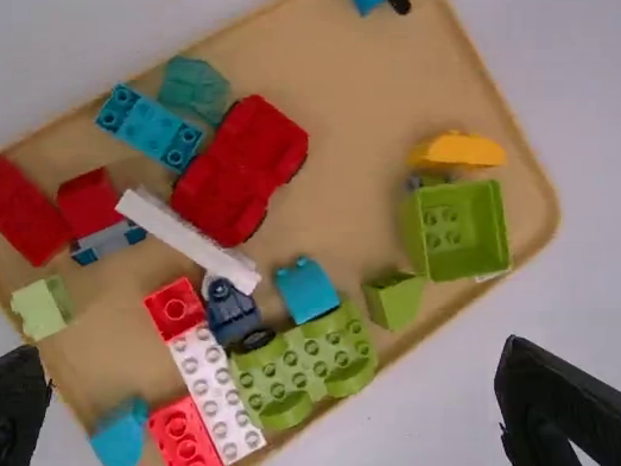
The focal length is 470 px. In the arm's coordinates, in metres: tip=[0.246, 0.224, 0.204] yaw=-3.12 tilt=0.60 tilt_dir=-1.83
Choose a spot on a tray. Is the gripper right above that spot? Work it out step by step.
Tray: at (355, 86)
Where the gripper would land: (211, 289)
Gap right in the image ≈ 0.110 m
Gap up in the image ≈ 0.147 m
Image right, in the arm's axes = (cos(yaw), sin(yaw)) = (cos(-3.12), sin(-3.12)) = (-1.000, -0.022)
Image up, in the arm's axes = (-sin(yaw), cos(yaw)) = (0.022, -1.000)
Move = gap right × image right + gap up × image up = 0.110 × (-1.000, -0.022) + 0.147 × (0.022, -1.000) = (-0.107, -0.149) m
Target = tip + move = (0.246, 0.224) + (-0.107, -0.149) = (0.139, 0.075) m
Distance to move = √((-0.107)² + (-0.149)²) = 0.183 m
Lined up (within 0.02 m)? 0.183 ≥ 0.02, so no
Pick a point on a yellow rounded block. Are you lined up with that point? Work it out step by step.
Yellow rounded block: at (458, 151)
Where the gripper would land: (211, 289)
Gap right in the image ≈ 0.177 m
Gap up in the image ≈ 0.093 m
Image right, in the arm's axes = (cos(yaw), sin(yaw)) = (cos(-3.12), sin(-3.12)) = (-1.000, -0.022)
Image up, in the arm's axes = (-sin(yaw), cos(yaw)) = (0.022, -1.000)
Move = gap right × image right + gap up × image up = 0.177 × (-1.000, -0.022) + 0.093 × (0.022, -1.000) = (-0.175, -0.097) m
Target = tip + move = (0.246, 0.224) + (-0.175, -0.097) = (0.071, 0.127) m
Distance to move = √((-0.175)² + (-0.097)²) = 0.200 m
Lined up (within 0.02 m)? 0.200 ≥ 0.02, so no
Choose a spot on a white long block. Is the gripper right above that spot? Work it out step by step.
White long block: at (185, 238)
Where the gripper would land: (211, 289)
Gap right in the image ≈ -0.016 m
Gap up in the image ≈ 0.031 m
Image right, in the arm's axes = (cos(yaw), sin(yaw)) = (cos(-3.12), sin(-3.12)) = (-1.000, -0.022)
Image up, in the arm's axes = (-sin(yaw), cos(yaw)) = (0.022, -1.000)
Move = gap right × image right + gap up × image up = -0.016 × (-1.000, -0.022) + 0.031 × (0.022, -1.000) = (0.017, -0.031) m
Target = tip + move = (0.246, 0.224) + (0.017, -0.031) = (0.263, 0.193) m
Distance to move = √(0.017² + (-0.031)²) = 0.035 m
Lined up (within 0.02 m)? 0.035 ≥ 0.02, so no
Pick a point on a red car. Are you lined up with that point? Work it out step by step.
Red car: at (239, 169)
Where the gripper would land: (211, 289)
Gap right in the image ≈ 0.019 m
Gap up in the image ≈ 0.077 m
Image right, in the arm's axes = (cos(yaw), sin(yaw)) = (cos(-3.12), sin(-3.12)) = (-1.000, -0.022)
Image up, in the arm's axes = (-sin(yaw), cos(yaw)) = (0.022, -1.000)
Move = gap right × image right + gap up × image up = 0.019 × (-1.000, -0.022) + 0.077 × (0.022, -1.000) = (-0.017, -0.077) m
Target = tip + move = (0.246, 0.224) + (-0.017, -0.077) = (0.229, 0.147) m
Distance to move = √((-0.017)² + (-0.077)²) = 0.079 m
Lined up (within 0.02 m)? 0.079 ≥ 0.02, so no
